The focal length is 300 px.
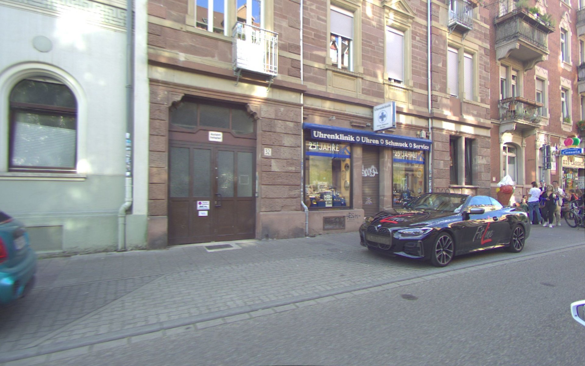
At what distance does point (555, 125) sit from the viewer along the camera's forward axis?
17.5 meters

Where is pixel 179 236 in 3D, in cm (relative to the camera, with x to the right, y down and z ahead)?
(-279, 119, 727)

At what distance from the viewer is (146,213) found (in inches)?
262

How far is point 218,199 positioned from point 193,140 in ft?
5.05

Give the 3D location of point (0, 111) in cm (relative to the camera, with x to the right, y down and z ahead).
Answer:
(-561, -135, 571)

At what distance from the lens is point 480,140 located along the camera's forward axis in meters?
13.4

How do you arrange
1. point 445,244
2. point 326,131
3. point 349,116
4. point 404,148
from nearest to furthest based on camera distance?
point 445,244 → point 326,131 → point 349,116 → point 404,148

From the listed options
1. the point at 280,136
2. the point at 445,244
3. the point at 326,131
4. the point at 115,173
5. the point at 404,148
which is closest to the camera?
the point at 445,244

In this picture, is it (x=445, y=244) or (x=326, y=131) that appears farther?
(x=326, y=131)

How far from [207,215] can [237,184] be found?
1119 mm

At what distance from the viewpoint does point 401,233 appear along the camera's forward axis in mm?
5772

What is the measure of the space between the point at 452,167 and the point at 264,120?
357 inches

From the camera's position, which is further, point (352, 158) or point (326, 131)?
point (352, 158)

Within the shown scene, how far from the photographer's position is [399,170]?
11956 mm

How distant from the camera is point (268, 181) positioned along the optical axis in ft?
26.9

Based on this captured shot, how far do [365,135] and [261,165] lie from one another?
3893mm

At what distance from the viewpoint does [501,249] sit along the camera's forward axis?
7047 millimetres

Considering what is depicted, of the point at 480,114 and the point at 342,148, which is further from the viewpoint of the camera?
the point at 480,114

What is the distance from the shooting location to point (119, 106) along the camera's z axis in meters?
6.57

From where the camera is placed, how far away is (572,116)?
18.8 metres

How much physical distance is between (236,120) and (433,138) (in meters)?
7.54

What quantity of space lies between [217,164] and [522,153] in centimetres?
1584

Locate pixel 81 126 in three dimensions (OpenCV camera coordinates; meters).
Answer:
(-4.47, -1.18, 6.28)
